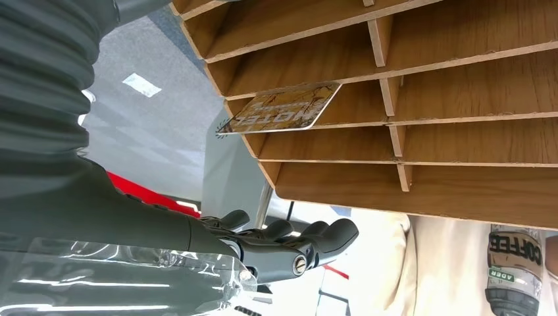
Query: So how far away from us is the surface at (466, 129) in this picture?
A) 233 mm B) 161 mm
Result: B
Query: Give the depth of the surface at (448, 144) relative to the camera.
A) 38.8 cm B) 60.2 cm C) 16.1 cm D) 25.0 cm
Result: C
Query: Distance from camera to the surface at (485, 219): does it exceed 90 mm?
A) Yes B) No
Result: A
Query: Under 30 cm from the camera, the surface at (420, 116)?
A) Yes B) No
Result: A
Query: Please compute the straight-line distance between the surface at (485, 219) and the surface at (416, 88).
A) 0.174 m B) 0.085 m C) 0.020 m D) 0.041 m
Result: B
